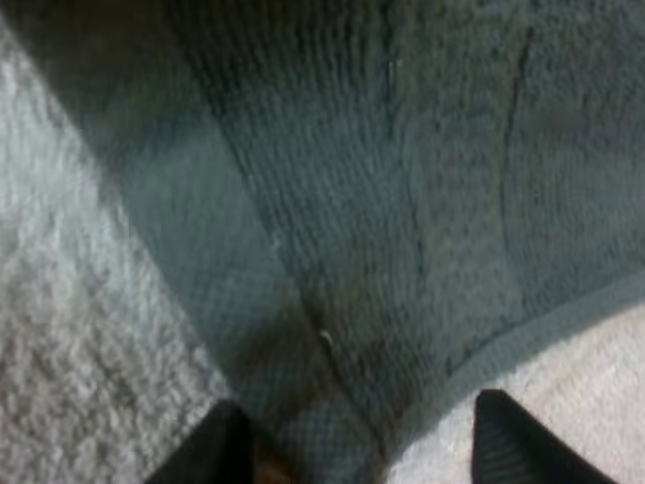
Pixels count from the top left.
**The spot at <78, 377> — depth?**
10.1 cm.

**depth of the spot at <97, 242>**
9.9 cm.

**Distance between the spot at <9, 247> and the spot at <19, 214> please**
0.5 cm.

**How distant is the spot at <97, 242> from the spot at <78, 377>?**
2.2 cm.

**What is the Euclidean distance between the spot at <10, 38> and the spot at <76, 359>?**
4.9 cm.

